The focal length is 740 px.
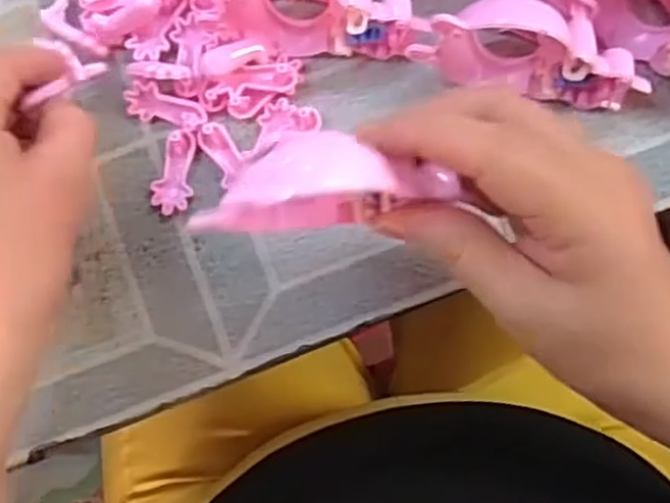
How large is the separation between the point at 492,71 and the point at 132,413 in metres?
0.235

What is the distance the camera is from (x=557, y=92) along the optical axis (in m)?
0.337

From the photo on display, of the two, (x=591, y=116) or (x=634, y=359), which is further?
(x=591, y=116)

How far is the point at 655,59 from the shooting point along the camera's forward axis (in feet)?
1.113

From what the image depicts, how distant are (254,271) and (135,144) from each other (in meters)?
0.085

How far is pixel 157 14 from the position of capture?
1.125 feet

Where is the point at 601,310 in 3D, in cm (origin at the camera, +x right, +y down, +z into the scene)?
(8.4, 1.8, 23.8)

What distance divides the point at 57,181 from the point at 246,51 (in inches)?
4.31

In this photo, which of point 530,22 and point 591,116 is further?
point 591,116

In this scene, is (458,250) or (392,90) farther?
(392,90)

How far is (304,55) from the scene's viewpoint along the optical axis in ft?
1.131

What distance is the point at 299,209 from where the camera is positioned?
275 mm

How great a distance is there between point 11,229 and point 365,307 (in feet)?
0.534

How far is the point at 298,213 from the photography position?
275 mm

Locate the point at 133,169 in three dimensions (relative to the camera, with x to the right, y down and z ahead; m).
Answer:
(-0.098, -0.040, 0.353)

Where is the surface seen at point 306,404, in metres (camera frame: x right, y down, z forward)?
(-0.020, 0.104, 0.522)

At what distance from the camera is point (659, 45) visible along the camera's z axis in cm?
33.6

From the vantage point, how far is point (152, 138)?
35.3 centimetres

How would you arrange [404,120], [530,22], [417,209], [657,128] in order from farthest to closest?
[657,128], [530,22], [417,209], [404,120]

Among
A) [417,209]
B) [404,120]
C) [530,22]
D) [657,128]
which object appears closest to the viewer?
[404,120]

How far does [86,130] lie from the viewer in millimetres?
298

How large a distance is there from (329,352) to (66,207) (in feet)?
0.992

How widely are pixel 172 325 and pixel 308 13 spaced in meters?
0.165
